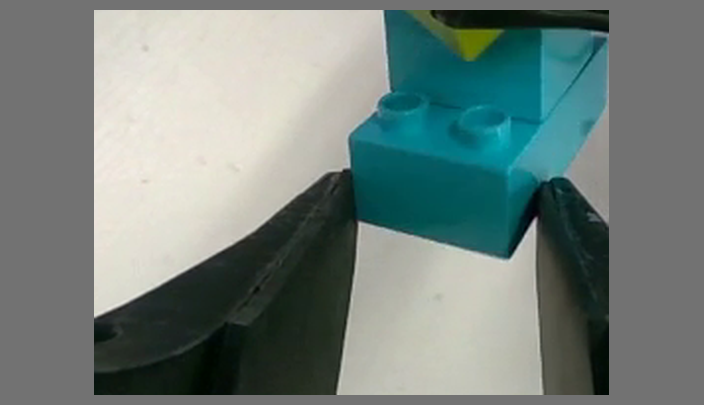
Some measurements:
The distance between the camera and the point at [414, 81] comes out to 14.7 cm.
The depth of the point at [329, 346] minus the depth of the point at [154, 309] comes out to 3.7 cm.
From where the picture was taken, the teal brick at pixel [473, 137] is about 13.2 cm away.
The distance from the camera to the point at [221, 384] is 7.6 cm.
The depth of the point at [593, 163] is 53.9 cm.
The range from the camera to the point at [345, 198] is 13.8 cm.
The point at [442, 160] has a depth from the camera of 13.3 cm.
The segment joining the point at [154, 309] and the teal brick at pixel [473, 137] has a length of 6.4 cm.
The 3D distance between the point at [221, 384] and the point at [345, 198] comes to 6.5 cm.
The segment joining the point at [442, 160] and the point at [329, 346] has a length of 3.5 cm.
